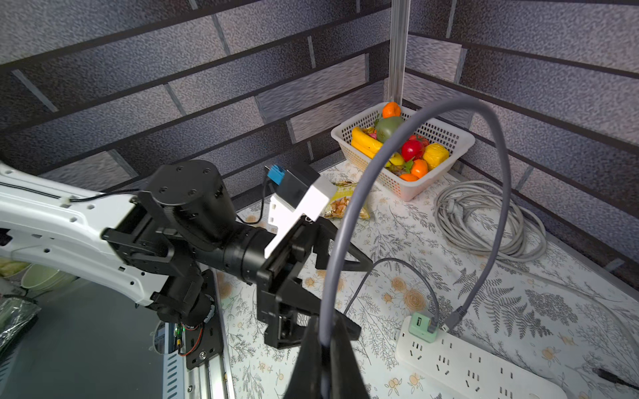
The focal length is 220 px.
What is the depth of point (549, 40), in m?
0.405
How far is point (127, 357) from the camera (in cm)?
47.2
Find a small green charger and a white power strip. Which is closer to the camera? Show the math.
Small green charger: pixel (420, 320), depth ≈ 39.1 cm
White power strip: pixel (478, 374), depth ≈ 34.8 cm
Comparison: 34.8 < 39.1
Closer to the camera: white power strip
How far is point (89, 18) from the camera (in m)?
0.400
